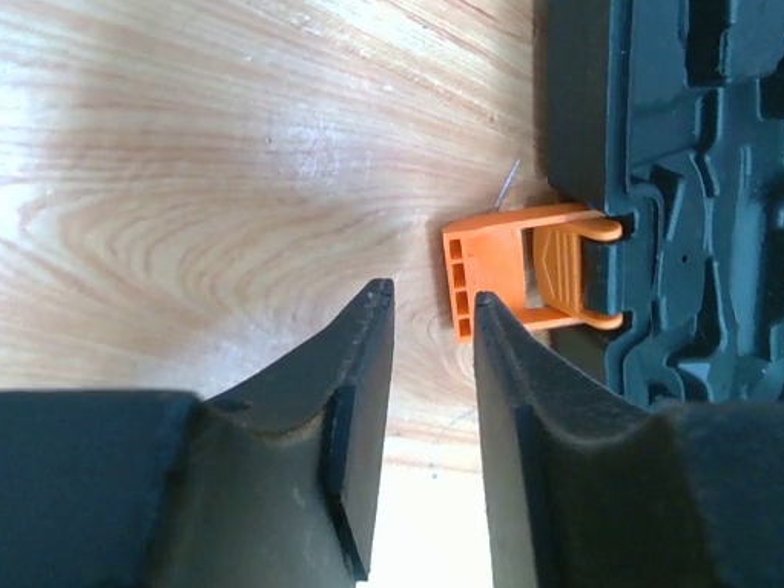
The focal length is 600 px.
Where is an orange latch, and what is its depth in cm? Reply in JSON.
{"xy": [484, 244], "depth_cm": 17.4}
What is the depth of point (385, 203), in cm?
16.3
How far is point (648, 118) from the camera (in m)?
0.17
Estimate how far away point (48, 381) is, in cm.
13.1
